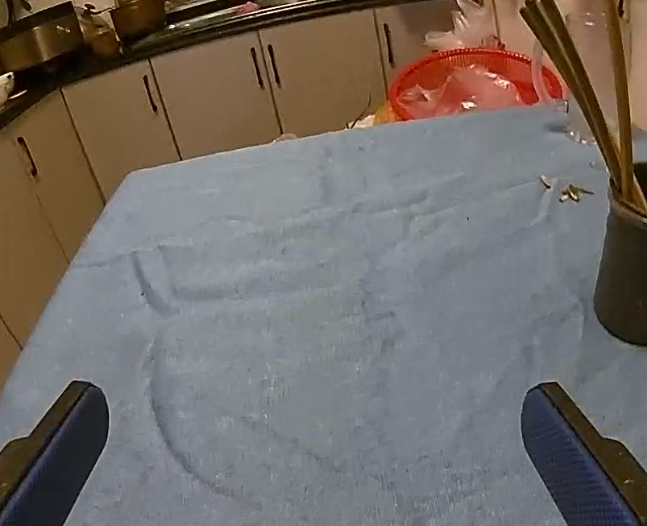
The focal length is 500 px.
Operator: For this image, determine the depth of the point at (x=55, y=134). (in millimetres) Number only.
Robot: 1436
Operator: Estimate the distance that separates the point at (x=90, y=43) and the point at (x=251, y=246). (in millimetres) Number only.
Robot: 1467
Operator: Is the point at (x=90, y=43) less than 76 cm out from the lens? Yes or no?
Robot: No.
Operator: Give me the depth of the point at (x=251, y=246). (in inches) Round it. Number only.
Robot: 18
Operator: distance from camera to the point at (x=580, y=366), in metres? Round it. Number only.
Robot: 0.29
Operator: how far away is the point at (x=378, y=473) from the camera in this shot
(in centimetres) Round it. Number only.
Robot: 26
